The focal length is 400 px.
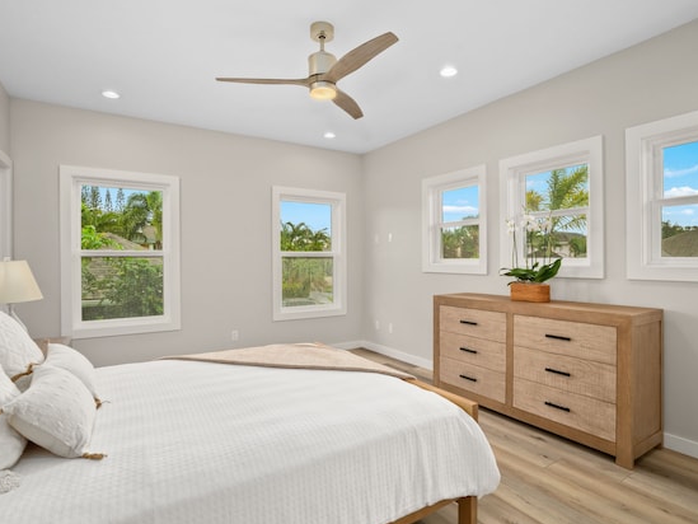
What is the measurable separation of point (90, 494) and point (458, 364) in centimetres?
279

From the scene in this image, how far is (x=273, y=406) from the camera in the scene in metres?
1.75

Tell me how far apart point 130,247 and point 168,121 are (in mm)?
1364

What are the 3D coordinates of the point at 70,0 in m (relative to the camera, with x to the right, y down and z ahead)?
(-1.56, -1.47, 2.30)

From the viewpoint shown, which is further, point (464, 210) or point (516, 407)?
point (464, 210)

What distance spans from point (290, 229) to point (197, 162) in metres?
1.32

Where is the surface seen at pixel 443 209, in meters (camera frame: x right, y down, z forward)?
(1.06, -0.59, 4.39)

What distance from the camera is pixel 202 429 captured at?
153 cm

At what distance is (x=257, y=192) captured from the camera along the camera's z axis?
473cm

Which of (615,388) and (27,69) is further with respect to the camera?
(27,69)

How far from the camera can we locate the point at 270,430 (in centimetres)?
150

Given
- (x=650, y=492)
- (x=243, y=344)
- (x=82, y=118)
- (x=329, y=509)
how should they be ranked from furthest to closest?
(x=243, y=344)
(x=82, y=118)
(x=650, y=492)
(x=329, y=509)

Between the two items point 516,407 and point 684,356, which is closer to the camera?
point 684,356

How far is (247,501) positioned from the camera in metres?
1.27

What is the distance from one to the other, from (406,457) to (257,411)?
2.10 ft

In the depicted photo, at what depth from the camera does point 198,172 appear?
4.40 m

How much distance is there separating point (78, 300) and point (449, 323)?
353cm

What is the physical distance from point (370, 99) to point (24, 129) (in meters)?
3.09

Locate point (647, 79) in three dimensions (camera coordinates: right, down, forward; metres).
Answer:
(2.00, -1.22, 2.55)

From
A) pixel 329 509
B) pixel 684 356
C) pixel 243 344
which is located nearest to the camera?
pixel 329 509

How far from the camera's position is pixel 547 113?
3173 millimetres

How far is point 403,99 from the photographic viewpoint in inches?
141

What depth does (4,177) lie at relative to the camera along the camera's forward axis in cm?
348
